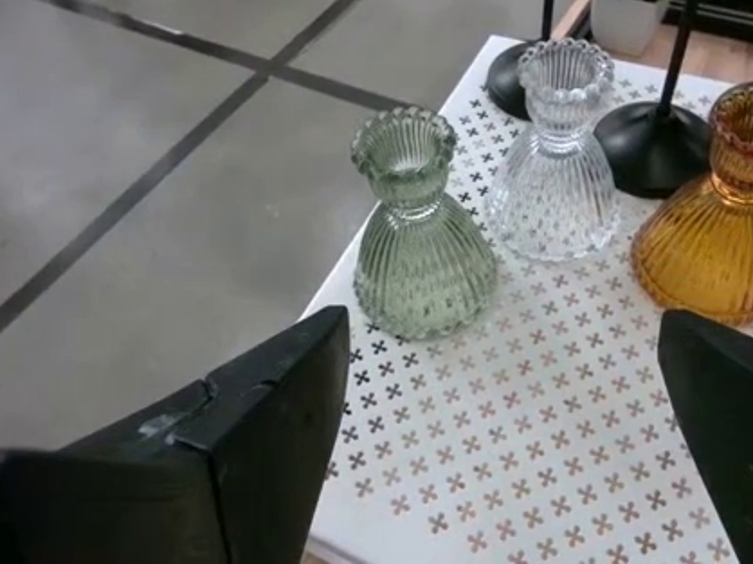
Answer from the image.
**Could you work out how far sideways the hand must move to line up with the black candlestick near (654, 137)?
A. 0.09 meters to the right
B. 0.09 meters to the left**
A.

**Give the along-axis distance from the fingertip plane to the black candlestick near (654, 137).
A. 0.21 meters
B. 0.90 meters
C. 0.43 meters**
A.

